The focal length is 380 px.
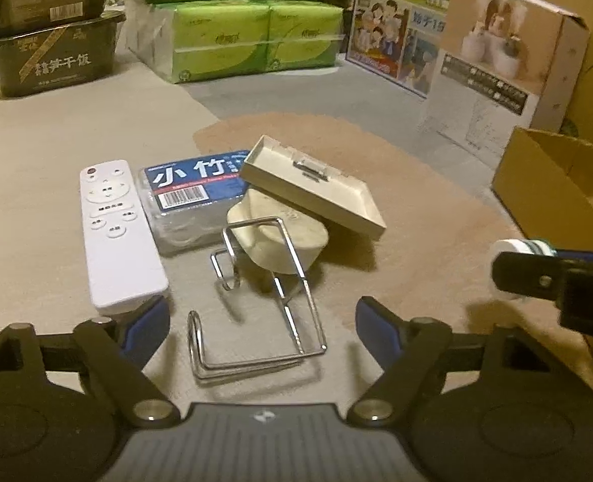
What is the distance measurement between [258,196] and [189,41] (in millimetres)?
292

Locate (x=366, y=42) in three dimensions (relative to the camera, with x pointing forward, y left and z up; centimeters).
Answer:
(52.5, -11.5, 30.7)

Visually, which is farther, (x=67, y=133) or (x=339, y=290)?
(x=67, y=133)

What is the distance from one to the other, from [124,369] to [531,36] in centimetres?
38.8

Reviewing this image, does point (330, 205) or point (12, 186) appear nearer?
point (330, 205)

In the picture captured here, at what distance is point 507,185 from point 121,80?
1.472 ft

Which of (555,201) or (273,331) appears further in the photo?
(555,201)

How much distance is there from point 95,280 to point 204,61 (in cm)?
33.5

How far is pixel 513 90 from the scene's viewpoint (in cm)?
30.4

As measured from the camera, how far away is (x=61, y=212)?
22.0cm

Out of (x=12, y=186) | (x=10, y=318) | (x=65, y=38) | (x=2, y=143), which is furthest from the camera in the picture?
(x=65, y=38)

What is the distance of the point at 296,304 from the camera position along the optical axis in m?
0.199

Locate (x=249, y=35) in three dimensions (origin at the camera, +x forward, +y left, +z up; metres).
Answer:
(0.417, 0.055, 0.254)

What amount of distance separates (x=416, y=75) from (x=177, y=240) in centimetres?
42.9

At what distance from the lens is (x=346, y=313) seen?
0.653 feet

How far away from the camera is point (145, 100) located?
0.366 m

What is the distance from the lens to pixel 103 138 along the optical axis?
0.982 feet

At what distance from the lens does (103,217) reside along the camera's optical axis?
0.204m

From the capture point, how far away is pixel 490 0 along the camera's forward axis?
0.280 m

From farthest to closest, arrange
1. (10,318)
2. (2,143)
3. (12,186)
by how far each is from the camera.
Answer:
(2,143) → (12,186) → (10,318)

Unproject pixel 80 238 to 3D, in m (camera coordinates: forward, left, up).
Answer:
(0.207, 0.134, -0.001)

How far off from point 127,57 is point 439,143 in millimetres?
459

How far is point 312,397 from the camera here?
16.1cm
